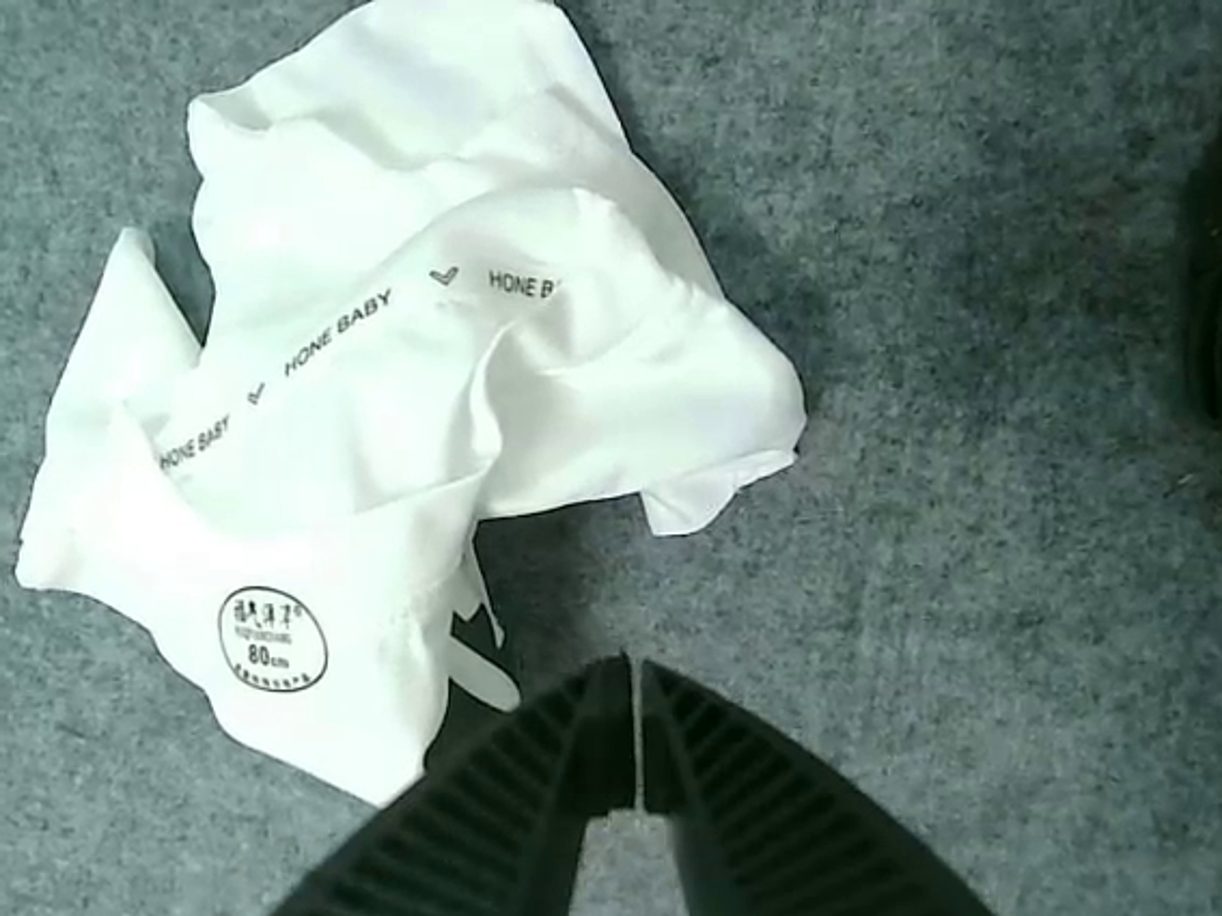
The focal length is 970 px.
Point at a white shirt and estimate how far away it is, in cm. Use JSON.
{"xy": [434, 367], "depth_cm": 18.8}
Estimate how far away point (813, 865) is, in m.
0.093
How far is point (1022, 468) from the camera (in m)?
0.240
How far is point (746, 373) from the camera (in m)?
0.212
